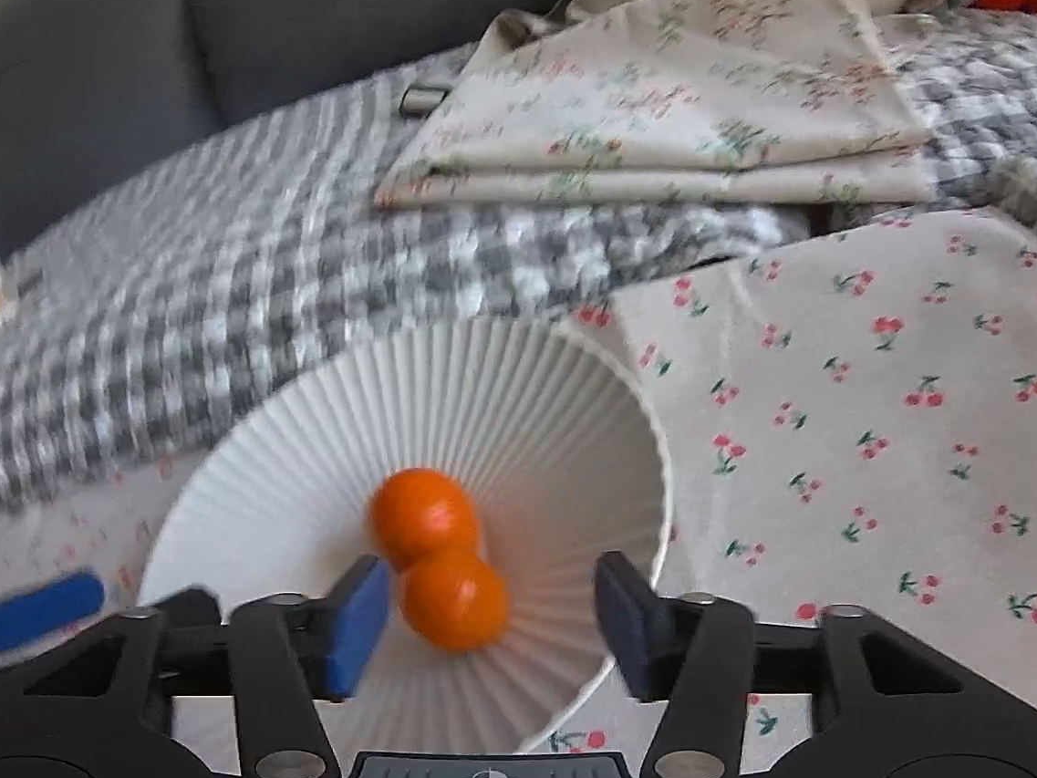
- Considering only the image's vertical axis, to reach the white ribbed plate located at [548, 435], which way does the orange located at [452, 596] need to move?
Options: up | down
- up
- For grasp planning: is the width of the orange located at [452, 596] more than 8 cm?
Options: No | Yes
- No
